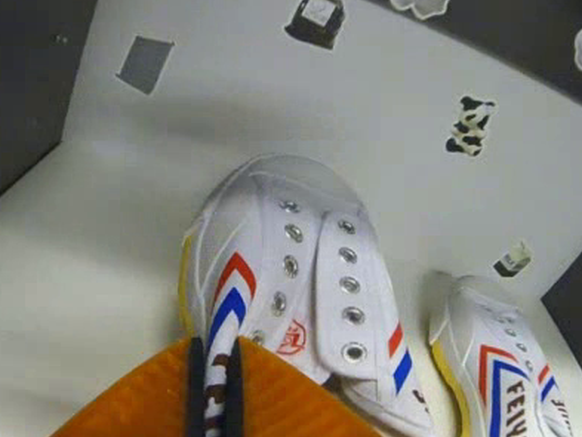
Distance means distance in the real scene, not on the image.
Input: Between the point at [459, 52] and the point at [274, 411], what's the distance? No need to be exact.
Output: The direct distance between the point at [459, 52] and the point at [274, 411] works out to 26 centimetres.
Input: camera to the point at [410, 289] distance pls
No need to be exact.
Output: The camera's distance to the point at [410, 289] comes out to 33 centimetres.
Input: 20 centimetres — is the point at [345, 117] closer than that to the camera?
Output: nope
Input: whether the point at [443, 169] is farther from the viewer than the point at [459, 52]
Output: yep
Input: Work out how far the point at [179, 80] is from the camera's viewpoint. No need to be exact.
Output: The depth of the point at [179, 80] is 27 centimetres.
